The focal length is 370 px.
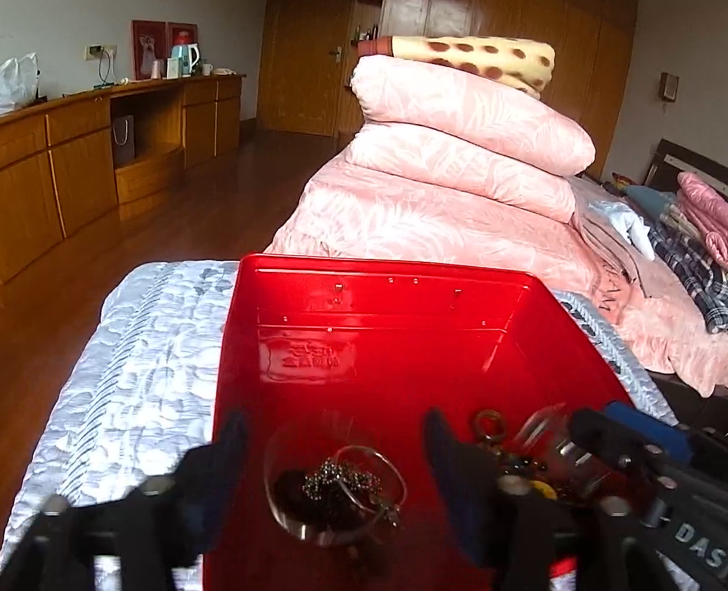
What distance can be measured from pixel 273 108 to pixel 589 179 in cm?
318.7

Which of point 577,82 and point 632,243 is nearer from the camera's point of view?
point 632,243

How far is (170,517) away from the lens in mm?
58

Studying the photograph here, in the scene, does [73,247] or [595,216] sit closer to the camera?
[595,216]

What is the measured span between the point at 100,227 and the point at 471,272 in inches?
66.61

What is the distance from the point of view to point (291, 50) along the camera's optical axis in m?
3.191

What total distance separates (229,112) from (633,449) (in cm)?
287.5

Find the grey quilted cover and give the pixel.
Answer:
[145, 364]

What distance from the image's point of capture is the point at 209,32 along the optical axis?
2.298 m

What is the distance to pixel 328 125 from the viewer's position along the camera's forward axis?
3565mm

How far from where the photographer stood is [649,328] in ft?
2.423

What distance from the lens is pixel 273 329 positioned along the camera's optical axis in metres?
0.283

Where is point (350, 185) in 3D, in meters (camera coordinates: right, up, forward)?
(-0.029, 0.248, 0.799)

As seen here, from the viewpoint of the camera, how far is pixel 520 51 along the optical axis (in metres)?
0.741

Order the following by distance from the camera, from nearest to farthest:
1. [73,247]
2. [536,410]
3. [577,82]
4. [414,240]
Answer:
[536,410], [414,240], [73,247], [577,82]

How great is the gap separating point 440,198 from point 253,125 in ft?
11.306

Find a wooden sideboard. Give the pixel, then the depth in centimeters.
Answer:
(56, 157), 98.3 centimeters

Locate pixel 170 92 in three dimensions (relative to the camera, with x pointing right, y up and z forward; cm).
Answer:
(-109.3, 122.6, 168.2)

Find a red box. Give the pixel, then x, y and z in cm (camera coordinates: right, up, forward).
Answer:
[383,317], at (1.6, -1.8, 30.3)

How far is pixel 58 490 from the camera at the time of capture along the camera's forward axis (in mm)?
134

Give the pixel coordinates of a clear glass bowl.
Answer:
(335, 486)
